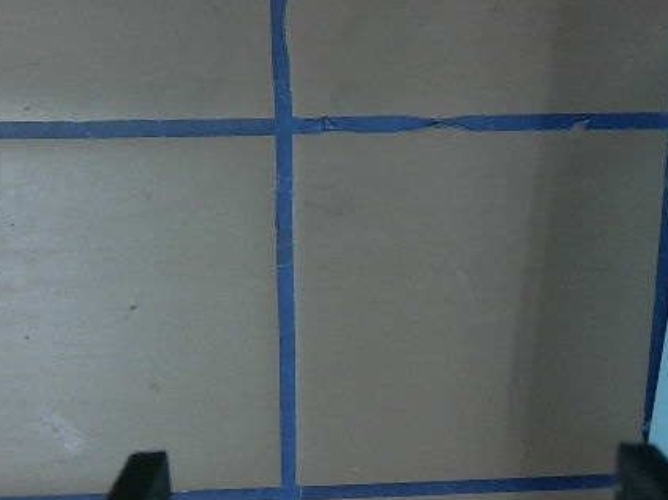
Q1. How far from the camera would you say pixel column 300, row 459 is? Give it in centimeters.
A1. 48.5

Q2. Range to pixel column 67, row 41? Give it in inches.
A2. 16.1

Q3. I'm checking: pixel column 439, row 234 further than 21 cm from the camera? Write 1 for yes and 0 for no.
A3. 1

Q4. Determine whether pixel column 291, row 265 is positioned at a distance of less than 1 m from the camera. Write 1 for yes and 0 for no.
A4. 1

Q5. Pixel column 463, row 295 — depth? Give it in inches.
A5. 18.2

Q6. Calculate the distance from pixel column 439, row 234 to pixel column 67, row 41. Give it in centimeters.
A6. 24.6

